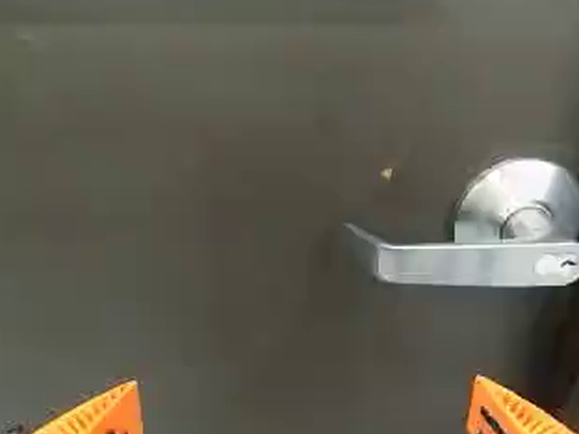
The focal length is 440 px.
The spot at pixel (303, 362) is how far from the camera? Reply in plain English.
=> I'd estimate 0.351 metres.
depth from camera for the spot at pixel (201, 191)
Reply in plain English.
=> That's 0.314 metres.
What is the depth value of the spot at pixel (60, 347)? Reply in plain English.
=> 0.356 metres.
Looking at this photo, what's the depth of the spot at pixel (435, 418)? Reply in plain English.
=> The depth is 0.363 metres.
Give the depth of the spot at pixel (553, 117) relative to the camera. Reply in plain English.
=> That's 0.289 metres.
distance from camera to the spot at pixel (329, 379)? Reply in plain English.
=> It's about 0.355 metres away.
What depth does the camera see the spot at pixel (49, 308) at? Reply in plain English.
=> Roughly 0.346 metres from the viewpoint.
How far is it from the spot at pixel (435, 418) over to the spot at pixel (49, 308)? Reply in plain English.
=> About 0.335 metres, straight-line.
